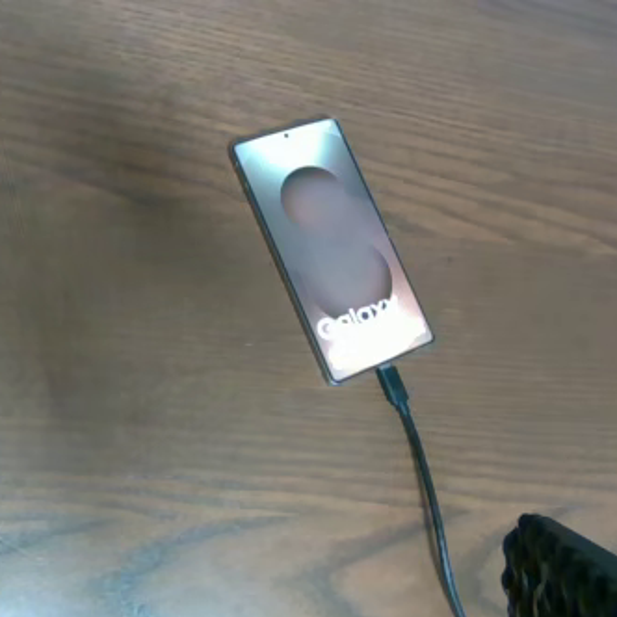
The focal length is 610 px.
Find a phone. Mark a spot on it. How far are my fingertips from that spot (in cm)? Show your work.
Where the fingertips would meet: pixel (239, 549), depth ≈ 9.5 cm
Phone: pixel (333, 249), depth ≈ 37.6 cm
Ahead = object depth - fingertip depth = 37.6 - 9.5 = 28.1 cm
Right of the fingertips ≈ 5.6 cm
Down from the fingertips ≈ -8.7 cm
Distance = √(ahead² + right² + down²) = √(28.1² + 5.6² + (-8.7)²) = 29.9 cm
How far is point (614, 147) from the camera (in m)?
0.470
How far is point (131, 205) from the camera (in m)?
0.355
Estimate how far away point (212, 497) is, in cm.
33.1
